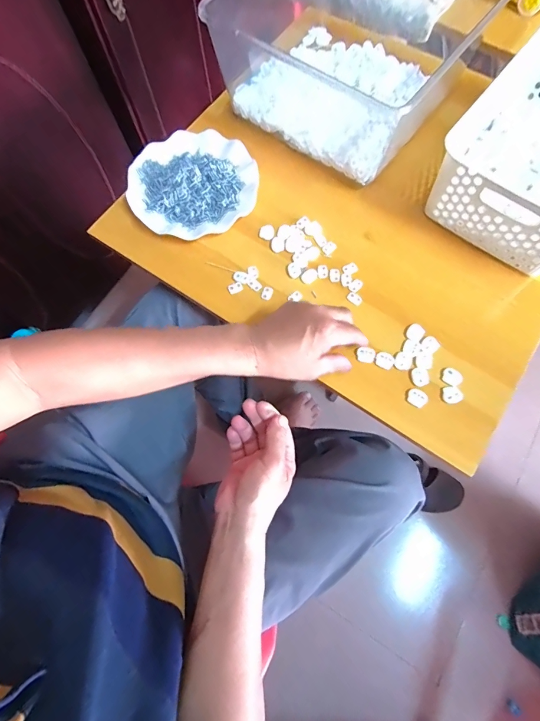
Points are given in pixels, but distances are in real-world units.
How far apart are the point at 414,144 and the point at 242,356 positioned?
44.0 cm

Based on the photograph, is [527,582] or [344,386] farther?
[527,582]

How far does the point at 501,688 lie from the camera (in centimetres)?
72.4

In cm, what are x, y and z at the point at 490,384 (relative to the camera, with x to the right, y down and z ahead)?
(26.5, 2.9, 42.3)

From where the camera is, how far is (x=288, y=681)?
2.642ft

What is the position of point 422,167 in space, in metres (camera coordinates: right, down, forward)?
(0.228, -0.287, 0.526)

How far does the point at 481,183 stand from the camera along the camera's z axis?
0.400 m

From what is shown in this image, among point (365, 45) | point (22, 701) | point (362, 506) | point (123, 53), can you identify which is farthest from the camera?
point (123, 53)

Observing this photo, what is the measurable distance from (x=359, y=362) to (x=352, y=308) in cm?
7.6

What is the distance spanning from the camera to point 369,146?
51.3cm

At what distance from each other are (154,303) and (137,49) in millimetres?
530

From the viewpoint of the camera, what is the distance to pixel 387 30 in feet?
2.187

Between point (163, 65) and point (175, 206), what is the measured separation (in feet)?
1.448

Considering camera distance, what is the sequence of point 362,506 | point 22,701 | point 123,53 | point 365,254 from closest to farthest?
point 22,701
point 362,506
point 365,254
point 123,53

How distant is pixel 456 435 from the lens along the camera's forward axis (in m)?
0.403

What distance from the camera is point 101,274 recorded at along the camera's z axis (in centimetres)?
97.3

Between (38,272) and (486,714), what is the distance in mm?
1369

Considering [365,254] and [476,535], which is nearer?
[365,254]

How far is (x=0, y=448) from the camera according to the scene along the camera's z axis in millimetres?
440

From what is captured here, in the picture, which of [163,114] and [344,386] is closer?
[344,386]

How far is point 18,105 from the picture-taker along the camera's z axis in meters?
0.617

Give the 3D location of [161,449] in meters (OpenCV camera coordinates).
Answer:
(-0.157, 0.129, 0.512)

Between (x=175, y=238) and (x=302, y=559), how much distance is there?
1.440ft
